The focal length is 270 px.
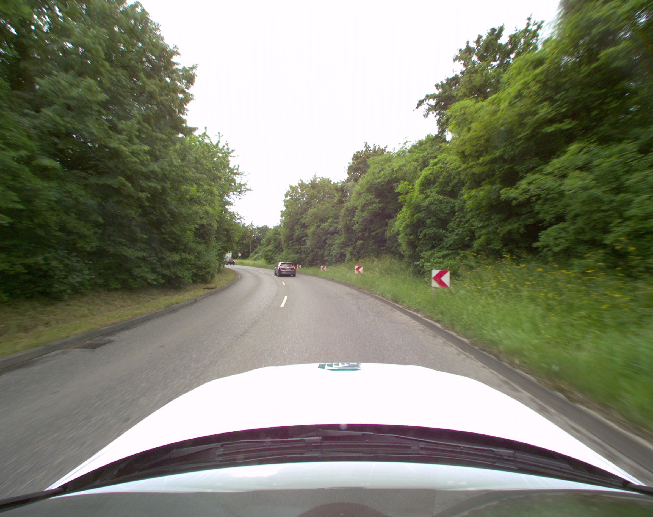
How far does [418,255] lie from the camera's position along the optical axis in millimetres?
13907

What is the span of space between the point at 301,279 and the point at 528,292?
62.3 ft

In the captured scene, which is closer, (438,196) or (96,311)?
(96,311)

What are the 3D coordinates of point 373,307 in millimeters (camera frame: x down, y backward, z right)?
(1649, -9087, 1644)

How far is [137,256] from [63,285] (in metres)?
2.38

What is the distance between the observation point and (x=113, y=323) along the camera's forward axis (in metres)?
6.69

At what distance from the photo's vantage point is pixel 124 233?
9592mm

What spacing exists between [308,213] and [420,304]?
118 ft

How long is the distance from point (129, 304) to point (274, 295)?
5.55 meters

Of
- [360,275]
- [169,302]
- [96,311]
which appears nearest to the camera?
[96,311]

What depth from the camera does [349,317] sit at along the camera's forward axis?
7349 millimetres

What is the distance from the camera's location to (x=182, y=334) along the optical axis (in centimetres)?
599

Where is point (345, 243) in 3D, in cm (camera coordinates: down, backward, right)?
(-154, -2863, 207)

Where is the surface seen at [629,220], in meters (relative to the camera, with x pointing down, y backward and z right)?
(-0.79, -5.40, 6.41)

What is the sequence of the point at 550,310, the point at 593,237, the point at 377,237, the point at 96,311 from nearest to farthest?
the point at 550,310, the point at 593,237, the point at 96,311, the point at 377,237

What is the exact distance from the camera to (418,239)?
13.7 m

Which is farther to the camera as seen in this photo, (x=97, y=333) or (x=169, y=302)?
(x=169, y=302)

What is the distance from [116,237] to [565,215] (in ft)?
43.1

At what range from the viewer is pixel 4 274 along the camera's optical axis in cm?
682

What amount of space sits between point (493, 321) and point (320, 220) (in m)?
31.7

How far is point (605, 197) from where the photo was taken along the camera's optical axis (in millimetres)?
5212

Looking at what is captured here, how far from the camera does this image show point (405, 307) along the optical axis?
25.7ft

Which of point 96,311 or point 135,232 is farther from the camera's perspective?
point 135,232
